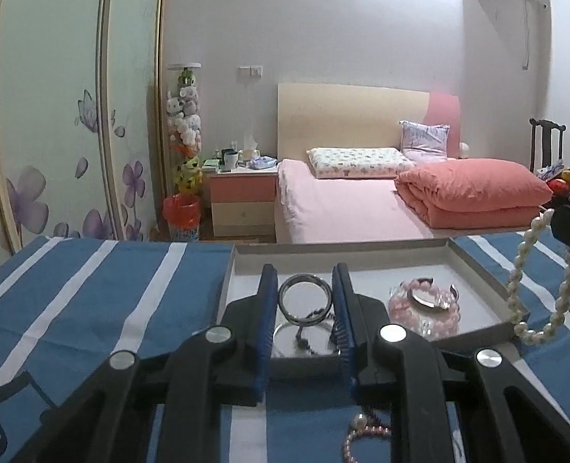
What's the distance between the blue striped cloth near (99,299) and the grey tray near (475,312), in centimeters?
~46.4 cm
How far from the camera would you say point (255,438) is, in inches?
It's roughly 8.2 in from the lens.
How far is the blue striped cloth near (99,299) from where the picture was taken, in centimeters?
That's 35.3 cm.
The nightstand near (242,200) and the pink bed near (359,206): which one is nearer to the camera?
The pink bed, I think.
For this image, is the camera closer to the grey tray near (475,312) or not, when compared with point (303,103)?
Yes
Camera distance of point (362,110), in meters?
Close to 2.159 m.
